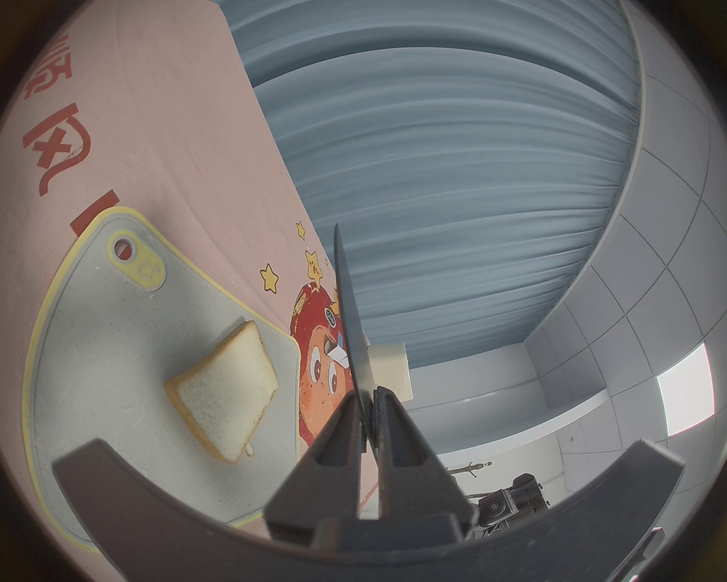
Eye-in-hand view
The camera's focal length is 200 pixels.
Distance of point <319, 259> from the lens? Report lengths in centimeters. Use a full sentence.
Along the camera's viewing axis, point <319, 259> is 44.3 centimeters out.
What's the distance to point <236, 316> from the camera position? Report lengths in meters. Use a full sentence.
The z-distance from the camera to point <236, 316> is 0.169 meters.
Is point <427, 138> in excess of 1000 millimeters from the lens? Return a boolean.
False
